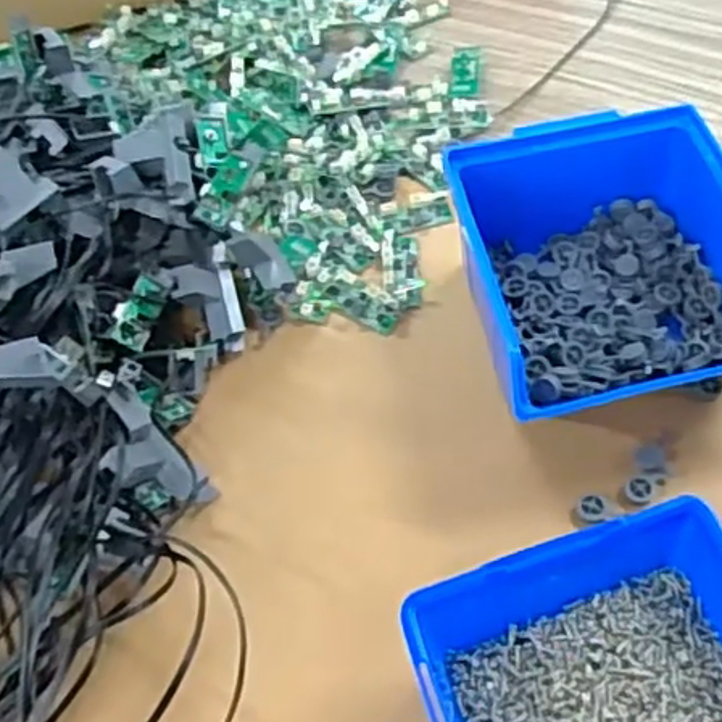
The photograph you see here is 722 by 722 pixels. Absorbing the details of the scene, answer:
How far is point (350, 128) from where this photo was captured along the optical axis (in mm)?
506

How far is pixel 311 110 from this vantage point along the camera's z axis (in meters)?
0.511

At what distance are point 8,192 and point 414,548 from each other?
215 millimetres

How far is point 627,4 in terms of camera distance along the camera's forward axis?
0.565m

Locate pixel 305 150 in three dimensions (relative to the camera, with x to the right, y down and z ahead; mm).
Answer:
(-28, -113, 490)

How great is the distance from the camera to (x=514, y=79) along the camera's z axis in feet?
1.737

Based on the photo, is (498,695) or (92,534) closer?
(498,695)

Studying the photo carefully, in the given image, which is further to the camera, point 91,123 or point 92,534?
point 91,123

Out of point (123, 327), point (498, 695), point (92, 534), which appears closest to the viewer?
point (498, 695)

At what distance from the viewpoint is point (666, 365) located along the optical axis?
36.7 cm

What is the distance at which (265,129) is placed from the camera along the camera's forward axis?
0.495m

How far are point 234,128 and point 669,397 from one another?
0.897ft

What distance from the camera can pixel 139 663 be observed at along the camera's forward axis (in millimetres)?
347

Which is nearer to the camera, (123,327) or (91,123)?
(123,327)

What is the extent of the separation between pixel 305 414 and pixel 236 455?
0.034 m

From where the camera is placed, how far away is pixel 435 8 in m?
0.578

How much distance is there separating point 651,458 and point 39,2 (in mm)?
483

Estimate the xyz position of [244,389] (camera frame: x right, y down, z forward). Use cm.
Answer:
(-5.1, 1.2, 41.5)

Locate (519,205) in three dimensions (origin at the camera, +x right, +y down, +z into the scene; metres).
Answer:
(0.076, -0.074, 0.423)

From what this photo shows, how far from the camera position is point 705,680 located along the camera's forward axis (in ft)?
0.947

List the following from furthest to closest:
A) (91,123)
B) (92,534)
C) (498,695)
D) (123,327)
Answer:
1. (91,123)
2. (123,327)
3. (92,534)
4. (498,695)

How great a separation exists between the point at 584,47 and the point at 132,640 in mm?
415

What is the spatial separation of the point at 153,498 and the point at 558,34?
374 millimetres
